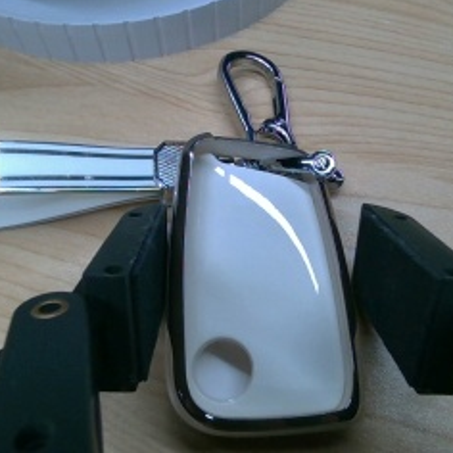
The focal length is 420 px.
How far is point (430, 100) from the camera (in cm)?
13.7
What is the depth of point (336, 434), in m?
0.09
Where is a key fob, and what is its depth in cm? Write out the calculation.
Location: (263, 381)
Edge pixels: (171, 286), (346, 286)
Span in the image = 346 − 171 = 175 px
Physical span ≈ 3.4 cm
Depth = focal length × physical span / span in the image = 420 × 3.4 / 175 = 8.2 cm
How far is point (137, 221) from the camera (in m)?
0.09
